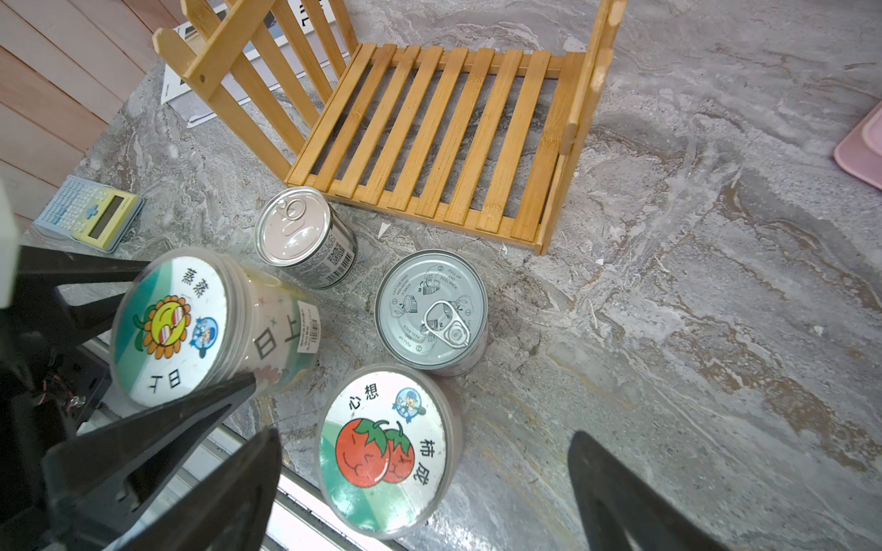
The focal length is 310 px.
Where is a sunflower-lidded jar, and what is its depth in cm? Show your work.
Location: (209, 320)
Opposite edges: (206, 250), (219, 381)
Size in the image = √((219 − 206)² + (381 − 250)²) = 132 px
True size ≈ 6.9 cm
Depth = focal length × true size ÷ size in the image = 310 × 6.9 ÷ 132 = 16.2 cm
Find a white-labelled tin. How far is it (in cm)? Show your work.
Location: (304, 239)
Opposite edges: (289, 267), (328, 204)
Size in the image = √((328 − 289)² + (267 − 204)²) = 74 px
True size ≈ 6.2 cm
Depth = focal length × true size ÷ size in the image = 310 × 6.2 ÷ 74 = 26.0 cm
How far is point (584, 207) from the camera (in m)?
0.29
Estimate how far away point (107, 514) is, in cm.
13.4
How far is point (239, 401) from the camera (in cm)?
17.2
